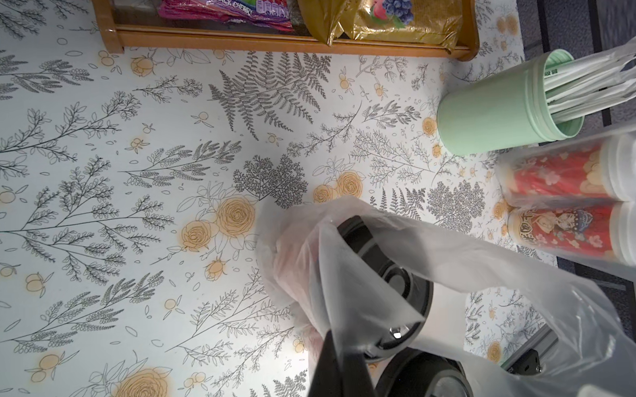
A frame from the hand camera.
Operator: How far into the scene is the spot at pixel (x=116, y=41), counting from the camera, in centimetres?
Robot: 23.3 centimetres
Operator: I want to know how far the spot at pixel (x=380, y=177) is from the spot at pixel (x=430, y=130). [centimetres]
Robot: 12.5 centimetres
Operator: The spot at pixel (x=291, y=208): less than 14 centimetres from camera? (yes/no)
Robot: no
